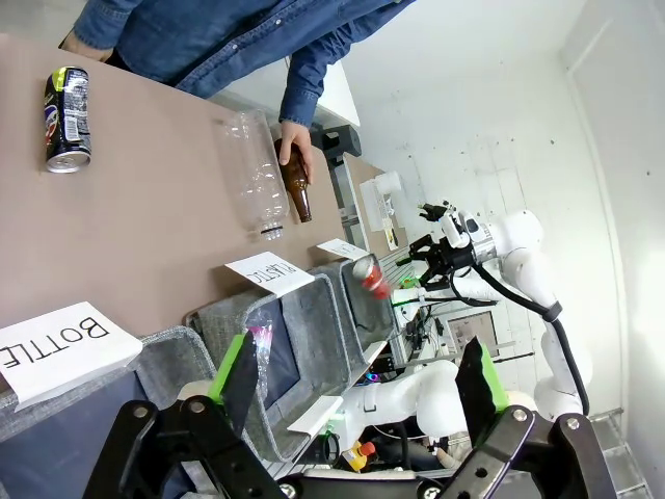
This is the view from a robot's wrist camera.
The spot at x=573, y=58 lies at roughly 8.7 feet from the camera.
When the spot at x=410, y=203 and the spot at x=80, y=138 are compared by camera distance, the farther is the spot at x=410, y=203.
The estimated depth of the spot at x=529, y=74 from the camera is 9.7 feet.
